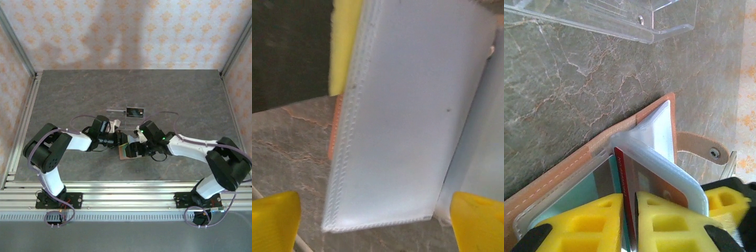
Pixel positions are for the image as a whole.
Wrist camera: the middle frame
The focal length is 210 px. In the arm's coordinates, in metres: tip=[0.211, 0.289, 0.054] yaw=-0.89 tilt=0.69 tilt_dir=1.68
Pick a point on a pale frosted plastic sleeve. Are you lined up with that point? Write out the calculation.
Pale frosted plastic sleeve: pixel (404, 105)
Going straight down, the gripper lands at: (375, 201)
Error right in the image ≈ 0.017 m
Error up in the image ≈ 0.044 m
Image right, in the arm's axes = (cos(yaw), sin(yaw)) = (cos(-0.89), sin(-0.89)) = (0.629, -0.777)
Image up, in the arm's axes = (-sin(yaw), cos(yaw)) = (0.777, 0.629)
Move = error right * image right + error up * image up = 0.017 * (0.629, -0.777) + 0.044 * (0.777, 0.629) = (0.045, 0.014) m
Target = tip + move = (0.211, 0.289) + (0.045, 0.014) = (0.256, 0.303) m
Length of the move = sqrt(0.045^2 + 0.014^2) = 0.047 m
Lined up (within 0.02 m)? 0.047 >= 0.02, so no
